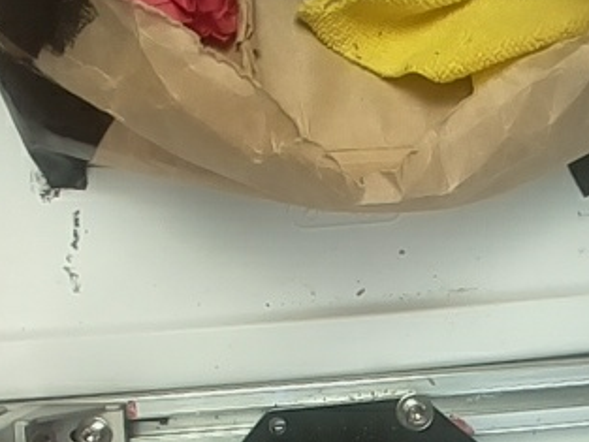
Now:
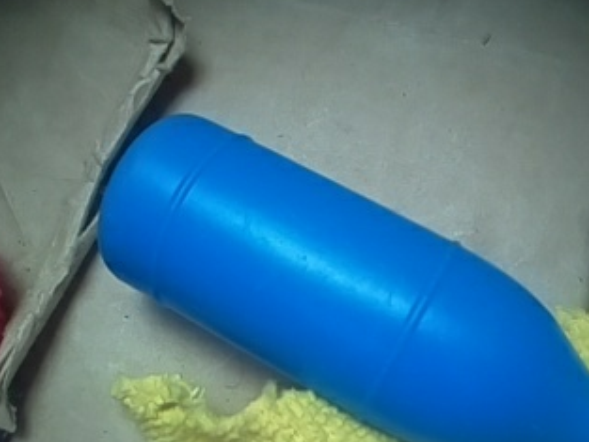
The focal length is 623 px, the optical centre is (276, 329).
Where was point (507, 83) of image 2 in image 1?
out of view
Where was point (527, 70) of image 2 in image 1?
out of view
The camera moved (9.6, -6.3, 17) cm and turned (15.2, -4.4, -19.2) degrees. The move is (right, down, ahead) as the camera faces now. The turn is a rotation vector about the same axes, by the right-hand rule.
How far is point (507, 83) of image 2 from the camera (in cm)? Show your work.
In image 1: out of view, so can't triangulate
Estimated depth: about 13.9 cm
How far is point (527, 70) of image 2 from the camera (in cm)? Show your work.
In image 1: out of view, so can't triangulate
Estimated depth: about 13.9 cm
